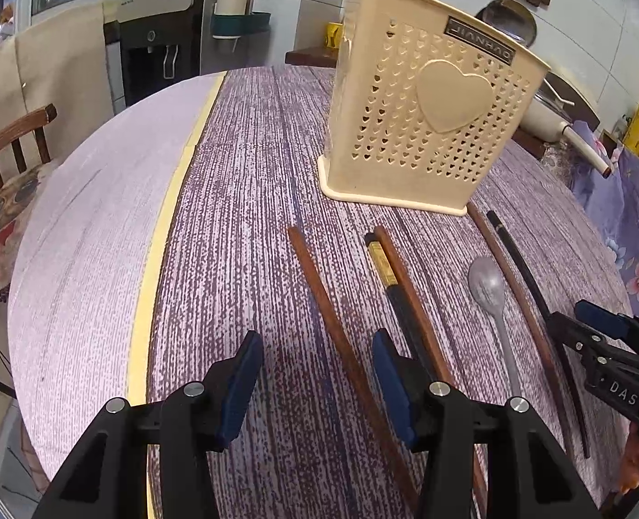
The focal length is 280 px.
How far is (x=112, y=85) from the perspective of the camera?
0.566 m

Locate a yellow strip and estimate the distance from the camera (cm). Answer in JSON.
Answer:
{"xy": [162, 232], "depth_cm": 15.8}

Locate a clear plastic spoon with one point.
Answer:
(488, 285)

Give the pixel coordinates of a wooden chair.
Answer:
(16,141)

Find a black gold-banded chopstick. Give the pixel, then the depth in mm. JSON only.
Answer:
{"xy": [383, 262], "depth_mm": 163}

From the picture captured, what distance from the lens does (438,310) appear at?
15.5 centimetres

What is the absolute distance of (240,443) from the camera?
9.5 cm

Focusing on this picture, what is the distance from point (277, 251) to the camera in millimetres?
163

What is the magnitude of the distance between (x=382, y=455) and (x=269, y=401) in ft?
0.186

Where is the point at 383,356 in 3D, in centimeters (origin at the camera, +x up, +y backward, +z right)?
(-3.5, -9.6, 2.3)

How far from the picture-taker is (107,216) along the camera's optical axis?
15.8 centimetres

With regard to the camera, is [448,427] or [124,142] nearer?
[448,427]

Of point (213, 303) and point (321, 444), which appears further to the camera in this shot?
point (213, 303)

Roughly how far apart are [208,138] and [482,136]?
236 mm

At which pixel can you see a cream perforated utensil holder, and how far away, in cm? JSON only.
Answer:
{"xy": [431, 109], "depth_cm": 14.5}

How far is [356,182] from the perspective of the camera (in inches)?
7.65

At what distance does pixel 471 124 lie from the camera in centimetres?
15.2

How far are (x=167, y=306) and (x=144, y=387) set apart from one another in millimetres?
44

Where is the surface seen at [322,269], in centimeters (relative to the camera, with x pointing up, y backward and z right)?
(-0.6, -16.0, 0.1)

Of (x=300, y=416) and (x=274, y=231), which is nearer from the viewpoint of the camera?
(x=300, y=416)

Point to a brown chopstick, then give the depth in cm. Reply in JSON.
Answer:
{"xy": [326, 305], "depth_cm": 14.5}

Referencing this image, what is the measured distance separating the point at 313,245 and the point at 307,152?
0.113 metres

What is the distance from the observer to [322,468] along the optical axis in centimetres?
9.3
